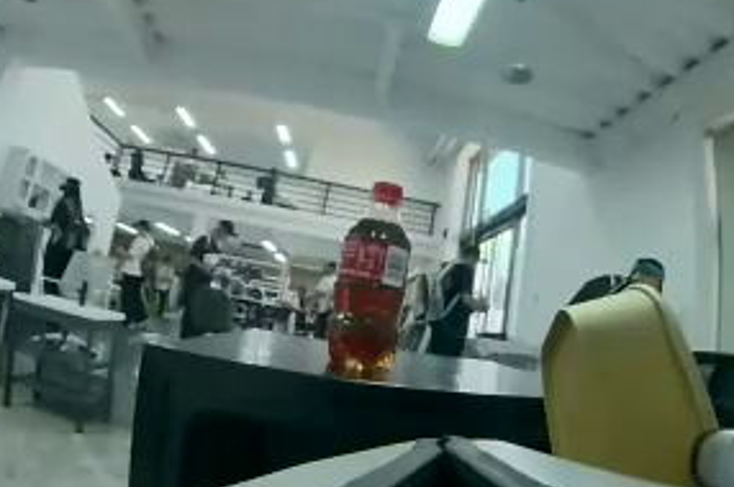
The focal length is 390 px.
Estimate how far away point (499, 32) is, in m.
2.22
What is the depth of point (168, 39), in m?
2.49
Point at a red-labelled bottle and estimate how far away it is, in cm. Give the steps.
Pixel: (368, 288)
Opposite edges: (337, 275), (405, 286)
Span in the image = √((405 − 337)² + (286 − 275)²) = 69 px
True span ≈ 5.4 cm
Depth = focal length × true span / span in the image = 390 × 5.4 / 69 = 30.5 cm
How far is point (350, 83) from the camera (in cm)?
281.4
